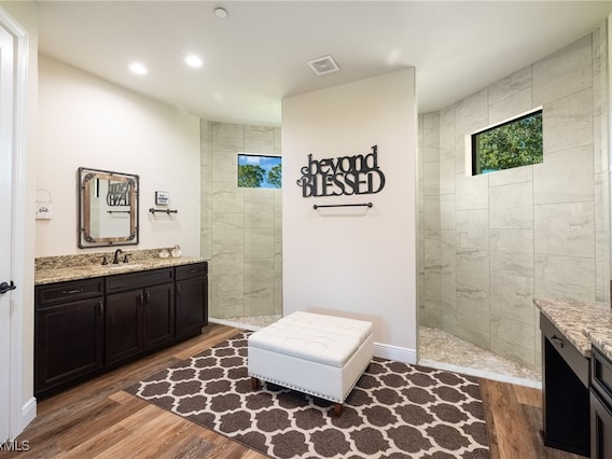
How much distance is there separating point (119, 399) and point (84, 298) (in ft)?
2.75

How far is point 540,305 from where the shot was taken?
5.83ft

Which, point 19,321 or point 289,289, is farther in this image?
point 289,289

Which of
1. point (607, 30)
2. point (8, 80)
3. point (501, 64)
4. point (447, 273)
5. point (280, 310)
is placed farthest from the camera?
point (280, 310)

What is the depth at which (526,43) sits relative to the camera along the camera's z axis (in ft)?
8.18

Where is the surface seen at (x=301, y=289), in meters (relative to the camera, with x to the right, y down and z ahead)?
(-0.06, 0.69, 3.43)

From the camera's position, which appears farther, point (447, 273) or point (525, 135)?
point (447, 273)

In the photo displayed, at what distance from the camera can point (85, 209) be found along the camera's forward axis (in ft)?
9.54

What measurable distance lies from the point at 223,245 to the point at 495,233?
344cm

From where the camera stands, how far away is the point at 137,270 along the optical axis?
2811mm

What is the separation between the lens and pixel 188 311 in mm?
3342

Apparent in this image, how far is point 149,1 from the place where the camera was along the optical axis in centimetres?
199

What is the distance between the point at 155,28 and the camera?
89.0 inches

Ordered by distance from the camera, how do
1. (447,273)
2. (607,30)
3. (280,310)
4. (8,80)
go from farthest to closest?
1. (280,310)
2. (447,273)
3. (607,30)
4. (8,80)

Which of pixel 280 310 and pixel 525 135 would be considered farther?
pixel 280 310

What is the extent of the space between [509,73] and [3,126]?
4.12 meters

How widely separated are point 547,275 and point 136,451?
3451 millimetres

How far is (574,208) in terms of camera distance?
8.31 ft

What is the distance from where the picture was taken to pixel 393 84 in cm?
293

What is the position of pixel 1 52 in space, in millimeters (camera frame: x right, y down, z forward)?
(-1771, -1030, 1692)

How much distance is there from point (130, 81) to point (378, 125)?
8.63ft

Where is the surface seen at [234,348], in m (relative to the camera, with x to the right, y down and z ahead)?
(-0.77, 1.27, 3.14)

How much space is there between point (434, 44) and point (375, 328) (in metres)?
2.63
